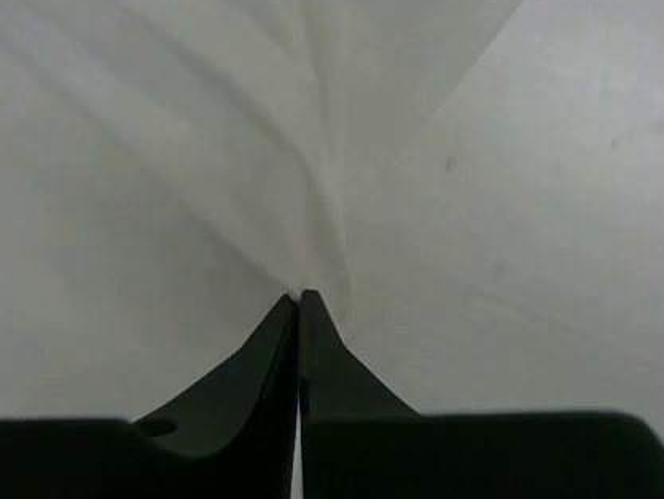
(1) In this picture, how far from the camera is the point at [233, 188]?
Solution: approx. 19.2 centimetres
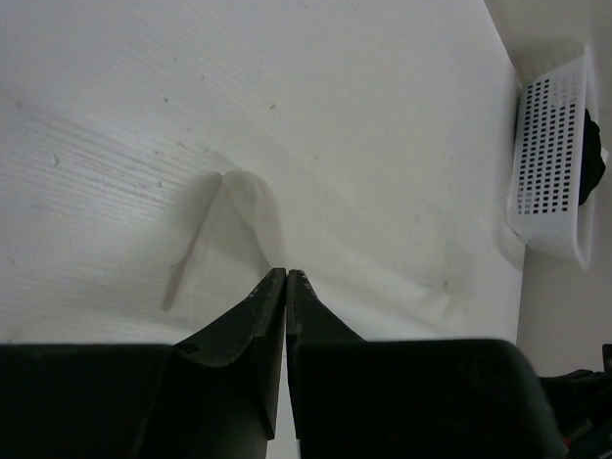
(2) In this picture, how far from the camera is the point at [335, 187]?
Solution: approx. 31.2 centimetres
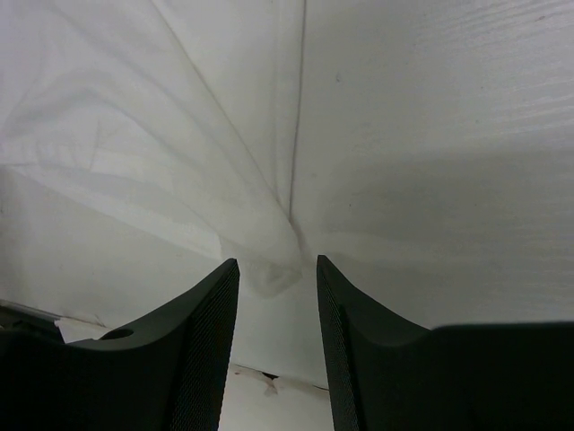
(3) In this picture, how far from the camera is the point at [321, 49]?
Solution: approx. 14.0 centimetres
